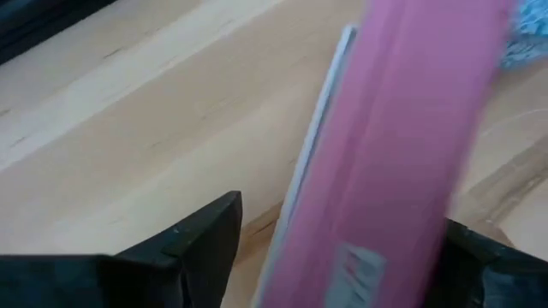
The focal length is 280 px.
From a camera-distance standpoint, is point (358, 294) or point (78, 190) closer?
point (358, 294)

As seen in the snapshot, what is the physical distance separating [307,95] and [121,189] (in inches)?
3.18

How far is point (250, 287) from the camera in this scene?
0.101 meters

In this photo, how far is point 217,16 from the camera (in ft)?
0.405

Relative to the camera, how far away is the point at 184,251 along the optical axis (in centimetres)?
6.2

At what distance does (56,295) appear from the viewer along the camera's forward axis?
3.7cm

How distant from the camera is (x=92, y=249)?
9.7cm

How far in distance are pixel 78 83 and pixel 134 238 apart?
71mm

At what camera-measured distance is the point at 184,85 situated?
116 millimetres

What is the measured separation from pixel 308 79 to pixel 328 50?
0.017 metres

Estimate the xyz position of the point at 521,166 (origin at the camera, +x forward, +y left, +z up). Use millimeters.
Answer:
(113, -100, -4)

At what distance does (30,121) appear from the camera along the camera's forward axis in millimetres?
110

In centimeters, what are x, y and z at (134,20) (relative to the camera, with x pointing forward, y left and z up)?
(12.2, 6.3, 6.0)

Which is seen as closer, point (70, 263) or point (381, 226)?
point (70, 263)

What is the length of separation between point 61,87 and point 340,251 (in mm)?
126

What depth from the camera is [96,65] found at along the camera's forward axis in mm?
117

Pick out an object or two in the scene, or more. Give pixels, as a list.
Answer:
- pink block [385,154]

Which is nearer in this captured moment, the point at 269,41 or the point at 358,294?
the point at 358,294
